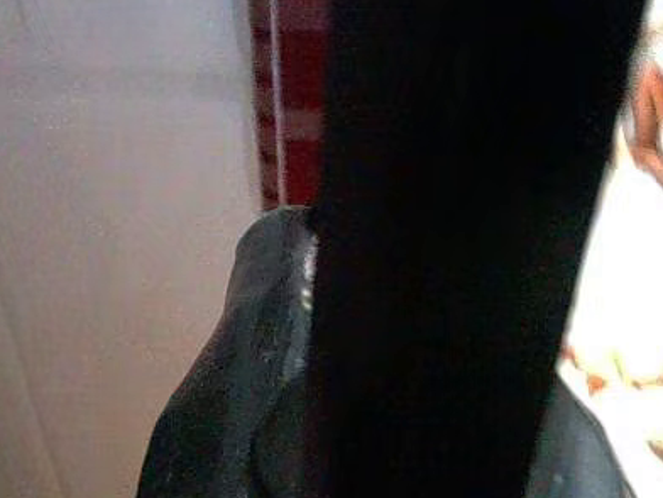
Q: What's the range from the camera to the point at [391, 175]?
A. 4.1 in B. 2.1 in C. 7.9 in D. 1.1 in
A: B. 2.1 in
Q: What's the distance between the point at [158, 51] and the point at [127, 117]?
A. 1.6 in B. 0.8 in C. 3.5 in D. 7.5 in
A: A. 1.6 in
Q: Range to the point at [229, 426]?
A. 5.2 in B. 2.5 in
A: B. 2.5 in
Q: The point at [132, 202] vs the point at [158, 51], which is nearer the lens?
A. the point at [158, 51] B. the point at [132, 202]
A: A. the point at [158, 51]
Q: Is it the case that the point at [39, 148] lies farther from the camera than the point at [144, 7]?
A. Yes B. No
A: A. Yes
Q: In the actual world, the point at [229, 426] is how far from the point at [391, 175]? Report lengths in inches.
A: 1.1 in
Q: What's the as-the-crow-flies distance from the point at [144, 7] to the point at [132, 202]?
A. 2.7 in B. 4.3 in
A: B. 4.3 in
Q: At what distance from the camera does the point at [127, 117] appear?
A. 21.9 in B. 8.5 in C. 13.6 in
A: C. 13.6 in
